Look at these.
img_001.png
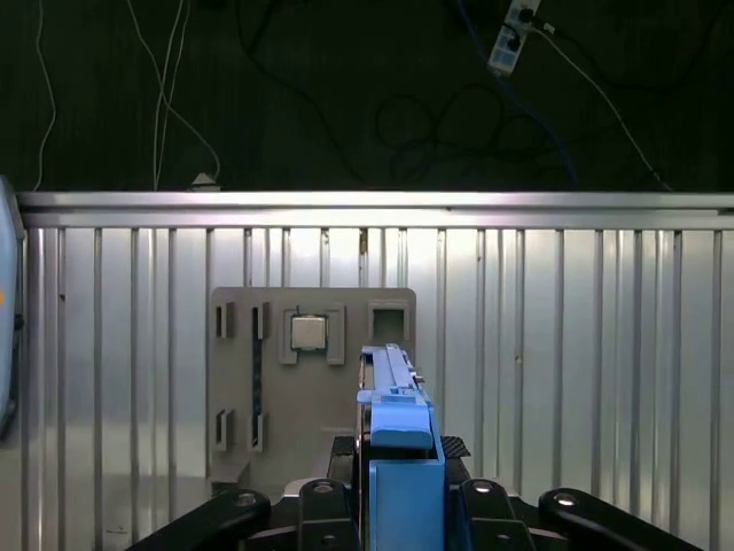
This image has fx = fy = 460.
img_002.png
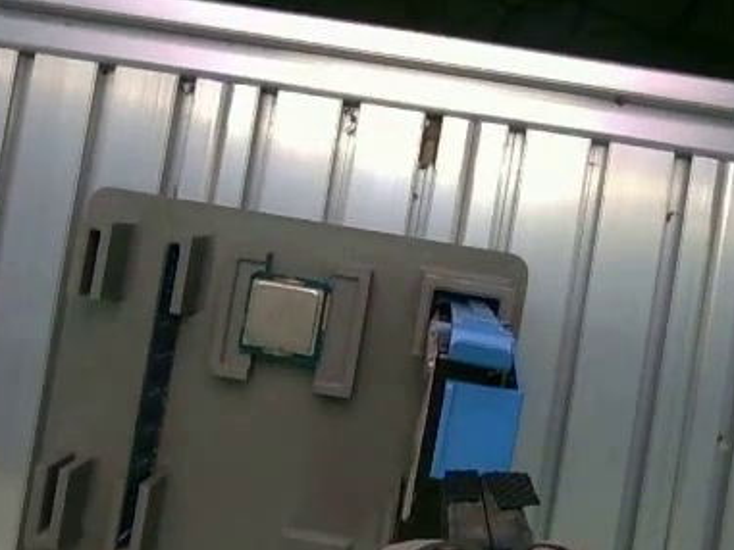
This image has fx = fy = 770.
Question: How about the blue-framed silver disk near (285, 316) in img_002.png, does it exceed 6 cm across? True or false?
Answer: False

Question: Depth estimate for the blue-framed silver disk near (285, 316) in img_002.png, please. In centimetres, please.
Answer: The depth is 34.0 cm.

